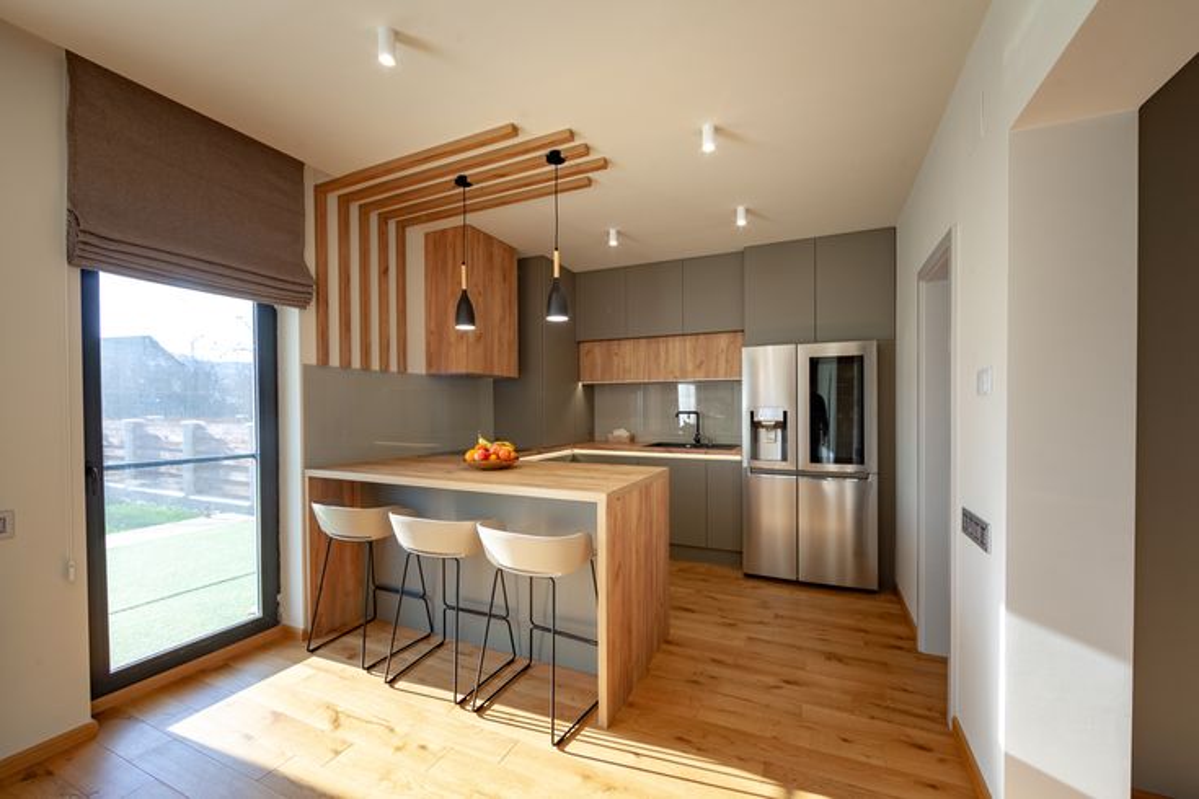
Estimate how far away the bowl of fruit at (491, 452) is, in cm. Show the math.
Endpoints: (465, 450), (518, 461)
Real span ~ 30.5 cm
Apparent span = sqrt((518 - 465)**2 + (461 - 450)**2) = 54 px
Focal length ~ 480 px
Distance from the camera = focal length * real span / apparent span = 480 * 30.5 / 54 = 271.1 cm
